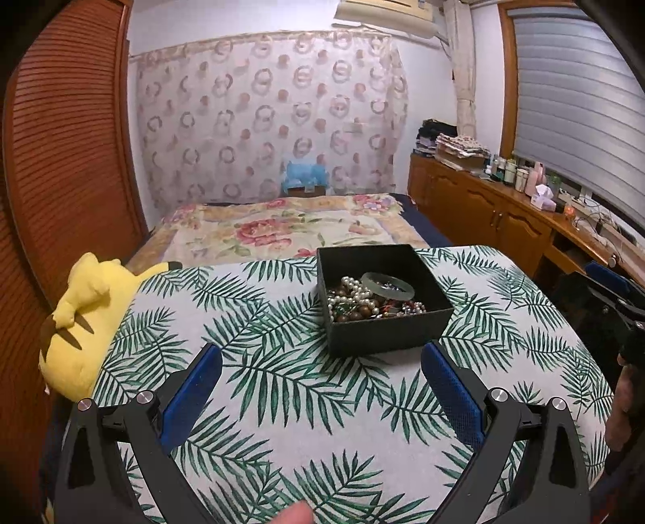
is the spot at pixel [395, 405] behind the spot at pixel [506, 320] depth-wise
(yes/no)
No

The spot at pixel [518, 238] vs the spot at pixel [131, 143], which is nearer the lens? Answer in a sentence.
Between the spot at pixel [518, 238] and the spot at pixel [131, 143], the lens is nearest to the spot at pixel [518, 238].

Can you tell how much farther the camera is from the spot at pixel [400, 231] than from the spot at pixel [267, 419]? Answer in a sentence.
Compared with the spot at pixel [267, 419], the spot at pixel [400, 231] is farther from the lens by 93.6 cm.

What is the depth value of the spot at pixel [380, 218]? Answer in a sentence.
Measured from the camera, the spot at pixel [380, 218] is 127.2 cm away.

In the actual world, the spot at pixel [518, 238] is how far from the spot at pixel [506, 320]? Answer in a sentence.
The direct distance between the spot at pixel [518, 238] and the spot at pixel [506, 320] works out to 116.0 cm.

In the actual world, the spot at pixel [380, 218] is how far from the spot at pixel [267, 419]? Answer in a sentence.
Measured in 3D, the distance from the spot at pixel [380, 218] to the spot at pixel [267, 419] is 121.9 cm.

